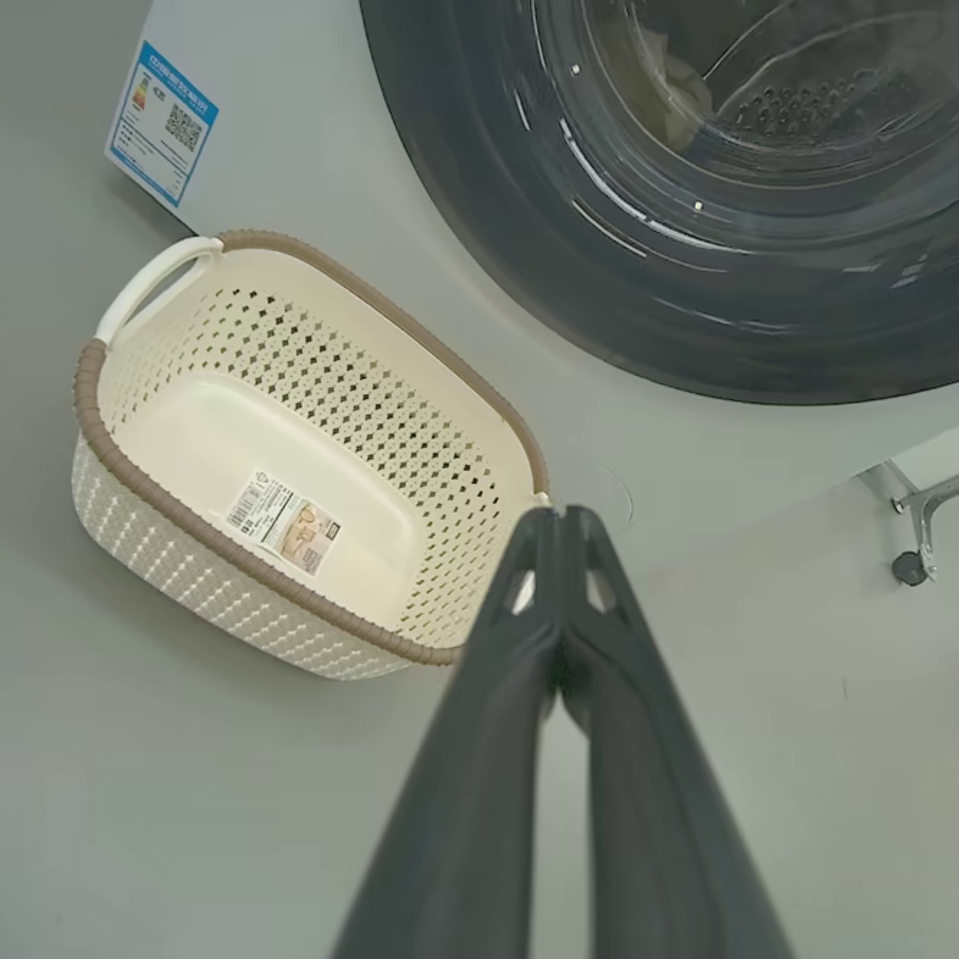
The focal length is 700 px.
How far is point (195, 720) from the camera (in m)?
0.423
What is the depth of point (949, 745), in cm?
105.8
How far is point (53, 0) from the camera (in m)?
0.611
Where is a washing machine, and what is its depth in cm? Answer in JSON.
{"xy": [778, 179], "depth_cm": 42.7}
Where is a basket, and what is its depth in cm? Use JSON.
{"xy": [310, 467], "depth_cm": 55.2}
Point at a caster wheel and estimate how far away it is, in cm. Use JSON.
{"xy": [906, 568], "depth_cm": 121.5}
